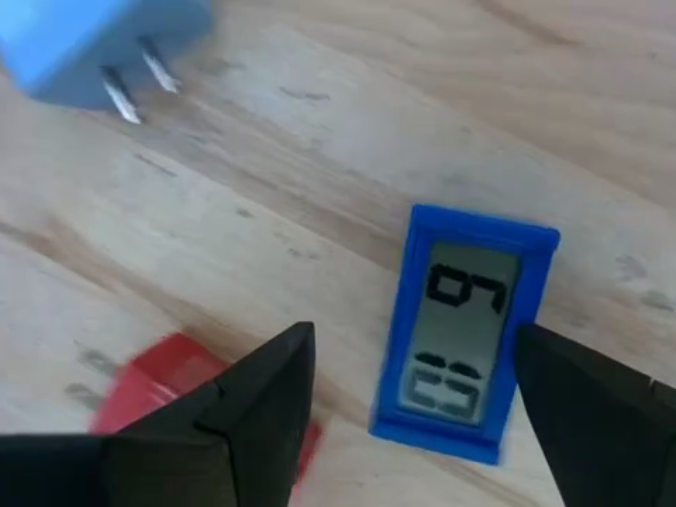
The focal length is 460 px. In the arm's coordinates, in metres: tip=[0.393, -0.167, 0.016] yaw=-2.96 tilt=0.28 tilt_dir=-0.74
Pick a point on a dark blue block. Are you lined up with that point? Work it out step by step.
Dark blue block: at (466, 338)
Where the gripper would land: (415, 331)
Gap right in the image ≈ 0.013 m
Gap up in the image ≈ -0.002 m
Image right, in the arm's axes = (cos(yaw), sin(yaw)) = (cos(-2.96), sin(-2.96)) = (-0.984, -0.181)
Image up, in the arm's axes = (-sin(yaw), cos(yaw)) = (0.181, -0.984)
Move = gap right × image right + gap up × image up = 0.013 × (-0.984, -0.181) + (-0.002) × (0.181, -0.984) = (-0.013, 0.000) m
Goal = tip + move = (0.393, -0.167) + (-0.013, 0.000) = (0.380, -0.167) m
Distance to move = √((-0.013)² + 0.000²) = 0.013 m
Lined up (within 0.02 m)? 0.013 < 0.02, so yes
